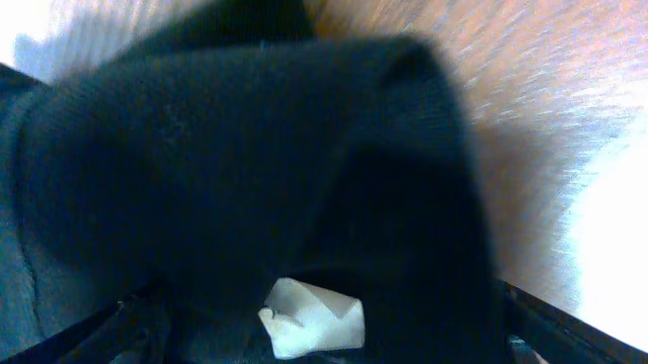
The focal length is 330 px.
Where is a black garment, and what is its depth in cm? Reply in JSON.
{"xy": [233, 167], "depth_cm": 8.8}
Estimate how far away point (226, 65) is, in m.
0.09
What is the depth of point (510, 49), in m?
0.08
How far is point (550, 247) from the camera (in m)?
0.09
